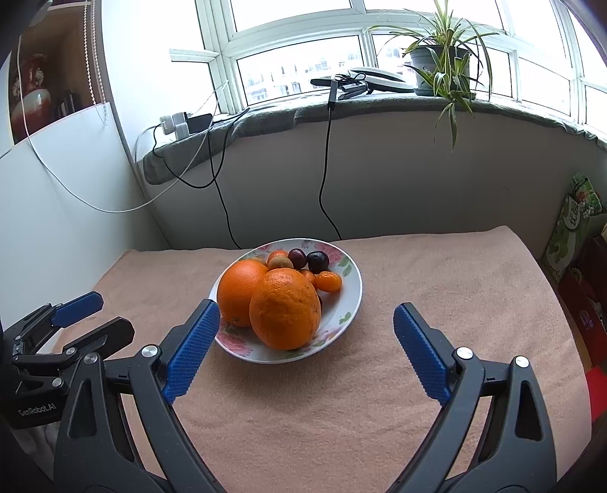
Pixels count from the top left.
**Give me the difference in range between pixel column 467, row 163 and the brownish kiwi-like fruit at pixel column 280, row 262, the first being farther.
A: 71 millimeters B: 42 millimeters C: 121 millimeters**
C: 121 millimeters

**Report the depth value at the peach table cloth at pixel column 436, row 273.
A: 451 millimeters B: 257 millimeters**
B: 257 millimeters

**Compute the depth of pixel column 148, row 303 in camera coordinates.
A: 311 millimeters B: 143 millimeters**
A: 311 millimeters

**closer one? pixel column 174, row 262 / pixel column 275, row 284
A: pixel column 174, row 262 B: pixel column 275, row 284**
B: pixel column 275, row 284

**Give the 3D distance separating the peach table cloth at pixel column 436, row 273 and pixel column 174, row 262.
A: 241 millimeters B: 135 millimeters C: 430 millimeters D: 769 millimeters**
C: 430 millimeters

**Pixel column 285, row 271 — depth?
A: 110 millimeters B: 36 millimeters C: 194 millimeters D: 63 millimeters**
C: 194 millimeters

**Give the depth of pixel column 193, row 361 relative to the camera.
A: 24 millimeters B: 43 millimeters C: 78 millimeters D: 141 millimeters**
C: 78 millimeters

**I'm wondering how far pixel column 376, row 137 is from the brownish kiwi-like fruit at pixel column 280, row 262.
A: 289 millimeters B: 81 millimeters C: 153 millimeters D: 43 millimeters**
A: 289 millimeters

